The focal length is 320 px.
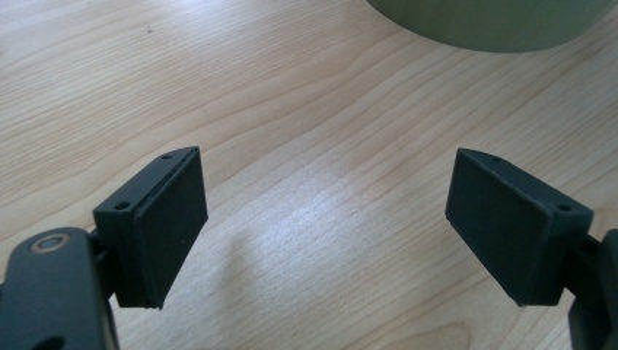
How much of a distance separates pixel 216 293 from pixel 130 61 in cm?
13.4

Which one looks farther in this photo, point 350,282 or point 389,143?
point 389,143

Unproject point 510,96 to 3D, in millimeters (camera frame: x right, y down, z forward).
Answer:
(103, -40, 160)

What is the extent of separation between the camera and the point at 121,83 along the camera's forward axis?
6.43 inches

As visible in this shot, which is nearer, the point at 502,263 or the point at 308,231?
the point at 502,263

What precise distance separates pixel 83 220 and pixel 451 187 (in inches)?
5.64

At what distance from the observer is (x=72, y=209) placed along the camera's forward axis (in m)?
0.132

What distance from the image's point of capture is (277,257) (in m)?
0.124

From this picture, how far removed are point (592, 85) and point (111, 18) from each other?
0.271 metres

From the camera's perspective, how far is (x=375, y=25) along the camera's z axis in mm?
184

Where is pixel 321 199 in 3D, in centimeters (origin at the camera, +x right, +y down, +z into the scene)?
(0.5, 1.0, 13.5)

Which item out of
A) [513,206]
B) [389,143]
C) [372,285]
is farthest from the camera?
[389,143]

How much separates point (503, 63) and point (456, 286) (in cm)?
12.6

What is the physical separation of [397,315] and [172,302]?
0.082 meters

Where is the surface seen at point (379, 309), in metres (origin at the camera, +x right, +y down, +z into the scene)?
(0.026, 0.049, 0.115)

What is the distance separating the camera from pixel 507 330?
0.112m

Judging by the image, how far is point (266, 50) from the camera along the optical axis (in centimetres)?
17.4

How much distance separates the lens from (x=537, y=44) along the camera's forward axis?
0.559ft

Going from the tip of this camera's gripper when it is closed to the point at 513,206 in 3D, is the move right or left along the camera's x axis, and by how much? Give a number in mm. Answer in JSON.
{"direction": "right", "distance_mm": 45}

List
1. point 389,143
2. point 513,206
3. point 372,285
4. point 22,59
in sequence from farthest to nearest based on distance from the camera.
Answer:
point 22,59 > point 389,143 > point 372,285 > point 513,206

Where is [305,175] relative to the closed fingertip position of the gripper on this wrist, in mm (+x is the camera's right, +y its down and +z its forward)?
(-6, 5, 32)

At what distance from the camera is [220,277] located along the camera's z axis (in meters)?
0.120

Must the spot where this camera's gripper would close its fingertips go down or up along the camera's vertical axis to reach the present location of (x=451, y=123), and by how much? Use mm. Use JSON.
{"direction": "up", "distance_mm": 20}

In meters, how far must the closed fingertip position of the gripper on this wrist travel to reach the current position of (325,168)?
0.034

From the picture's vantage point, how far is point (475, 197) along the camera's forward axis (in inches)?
3.58

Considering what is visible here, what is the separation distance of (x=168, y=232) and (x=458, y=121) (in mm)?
137

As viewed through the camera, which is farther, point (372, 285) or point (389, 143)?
point (389, 143)
